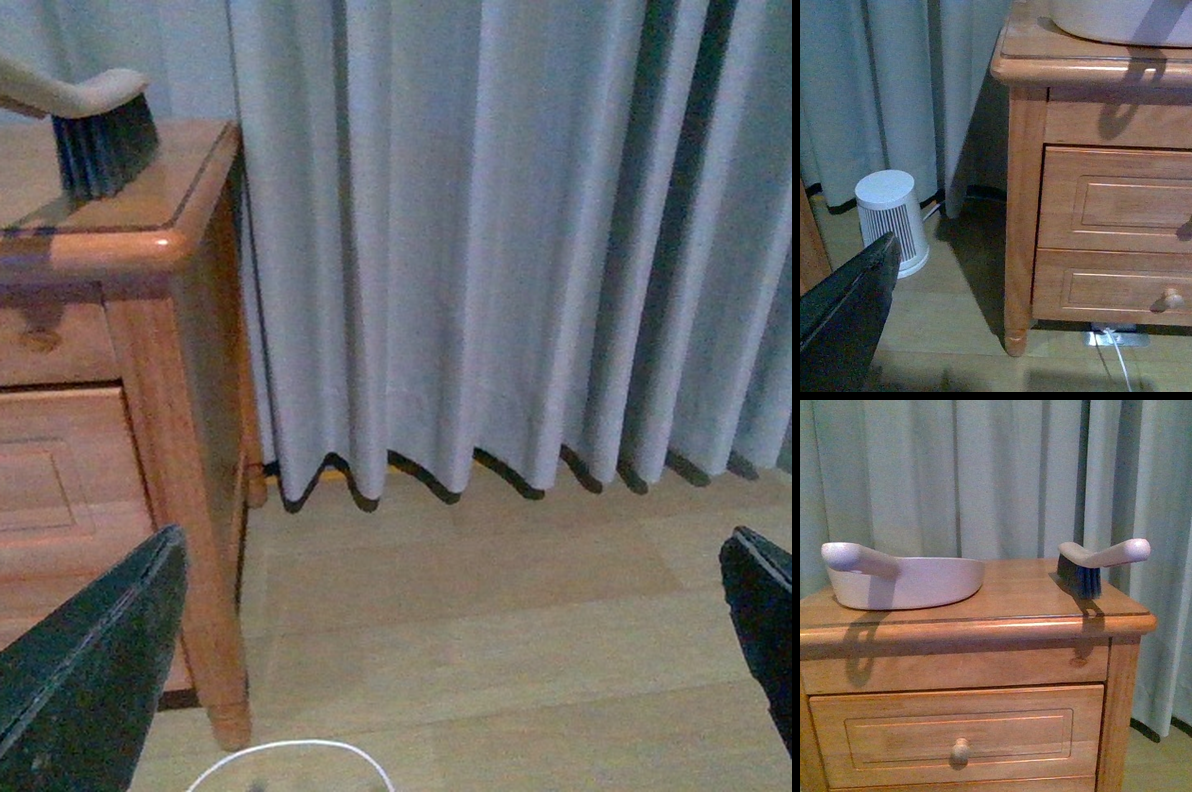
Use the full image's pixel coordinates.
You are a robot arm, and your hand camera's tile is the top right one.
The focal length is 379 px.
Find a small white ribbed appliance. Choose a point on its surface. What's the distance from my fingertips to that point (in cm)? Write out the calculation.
Where the fingertips would meet: pixel (1048, 250), depth: about 10.2 cm
Small white ribbed appliance: pixel (892, 218), depth: about 72.3 cm
Ahead = object depth - fingertip depth = 72.3 - 10.2 = 62.1 cm
Right of the fingertips: about -24.4 cm
Down from the fingertips: about 7.0 cm
Straight-line distance = sqrt(ahead^2 + right^2 + down^2) = sqrt(62.1^2 + (-24.4)^2 + 7.0^2) = 67.1 cm
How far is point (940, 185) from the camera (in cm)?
96.5
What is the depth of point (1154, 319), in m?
0.548
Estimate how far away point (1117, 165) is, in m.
0.406
